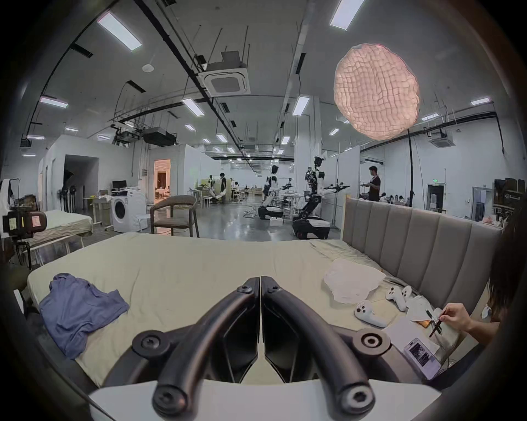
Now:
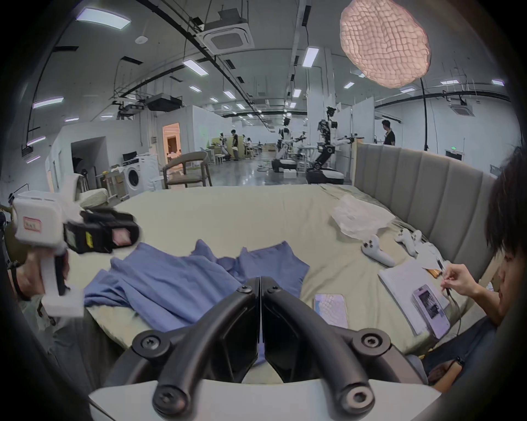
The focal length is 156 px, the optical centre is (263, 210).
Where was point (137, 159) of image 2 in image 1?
[125, 192]
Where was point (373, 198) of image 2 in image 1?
[362, 254]
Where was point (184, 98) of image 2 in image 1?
[178, 136]
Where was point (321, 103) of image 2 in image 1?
[308, 151]
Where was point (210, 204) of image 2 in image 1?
[199, 261]
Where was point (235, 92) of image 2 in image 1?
[227, 135]
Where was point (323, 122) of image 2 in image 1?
[310, 172]
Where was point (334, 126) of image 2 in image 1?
[321, 176]
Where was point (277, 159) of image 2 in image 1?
[264, 206]
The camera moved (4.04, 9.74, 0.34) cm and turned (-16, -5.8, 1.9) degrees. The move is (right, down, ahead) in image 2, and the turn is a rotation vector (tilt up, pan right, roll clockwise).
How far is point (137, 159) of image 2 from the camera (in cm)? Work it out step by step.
In image 1: (125, 192)
Lens distortion: too large to triangulate
Depth by eye ≈ 223.9 cm
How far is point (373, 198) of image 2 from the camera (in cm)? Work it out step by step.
In image 1: (362, 254)
Lens distortion: too large to triangulate
Depth by eye ≈ 83.1 cm
